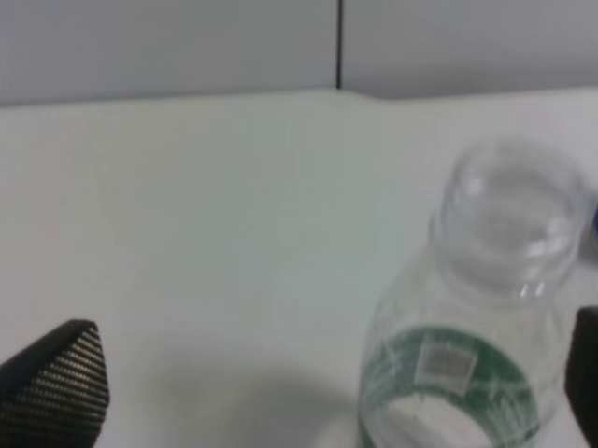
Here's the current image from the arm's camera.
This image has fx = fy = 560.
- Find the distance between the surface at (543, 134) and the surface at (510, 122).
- ~1.2 in
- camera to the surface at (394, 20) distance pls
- Approximately 19.7 in.
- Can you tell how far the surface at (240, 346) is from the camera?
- Maybe 12.6 in.
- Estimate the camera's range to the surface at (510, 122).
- 19.2 in, roughly.
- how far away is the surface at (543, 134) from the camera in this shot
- Looks like 18.6 in.
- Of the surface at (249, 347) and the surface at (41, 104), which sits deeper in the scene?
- The farther one is the surface at (41, 104).
